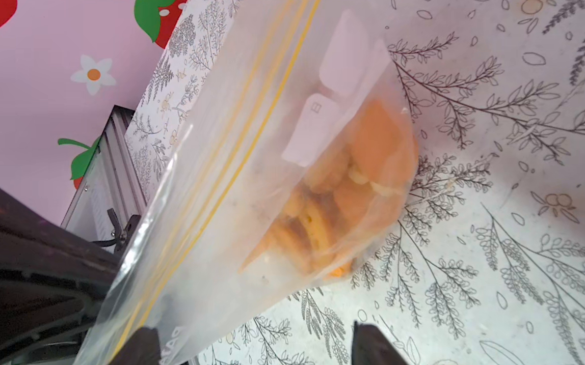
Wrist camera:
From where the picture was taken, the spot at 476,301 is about 0.19 m away.
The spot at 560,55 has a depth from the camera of 0.17 m.
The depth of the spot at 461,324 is 0.19 m.
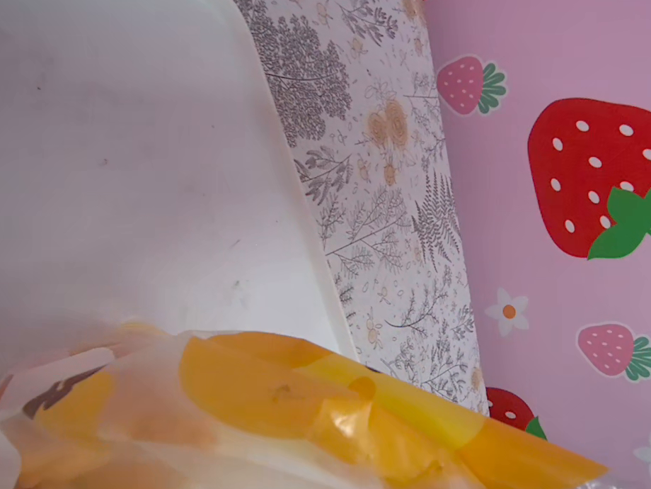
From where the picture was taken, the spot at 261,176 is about 0.32 m away.
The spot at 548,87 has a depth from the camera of 0.55 m.
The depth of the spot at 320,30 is 0.39 m.
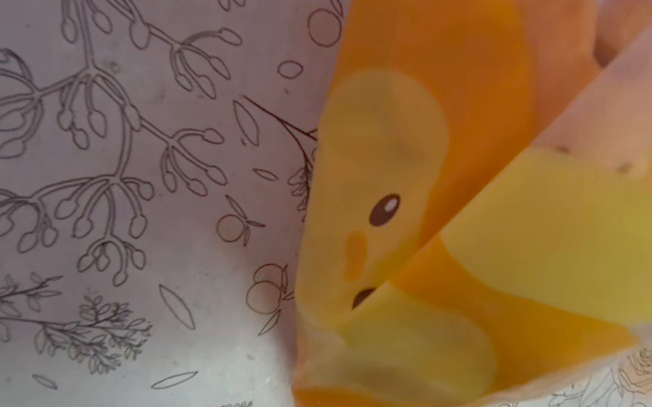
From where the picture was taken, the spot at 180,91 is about 0.12 m away.
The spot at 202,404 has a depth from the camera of 0.14 m.
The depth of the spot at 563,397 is 0.17 m.
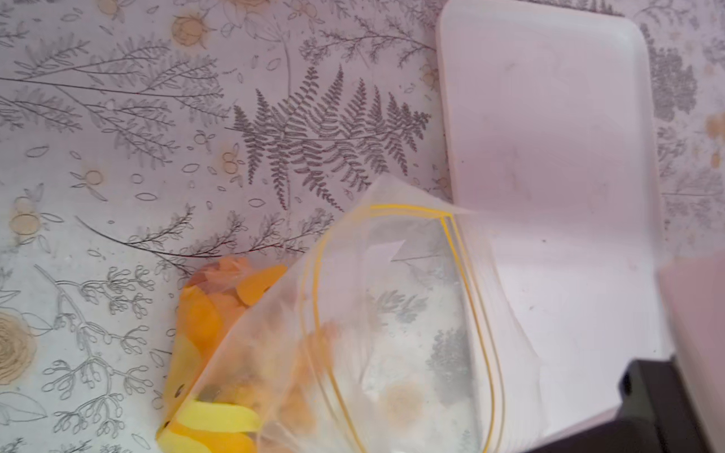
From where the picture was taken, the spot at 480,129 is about 0.34 m away.
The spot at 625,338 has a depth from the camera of 0.38 m.
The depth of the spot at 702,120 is 0.47 m.
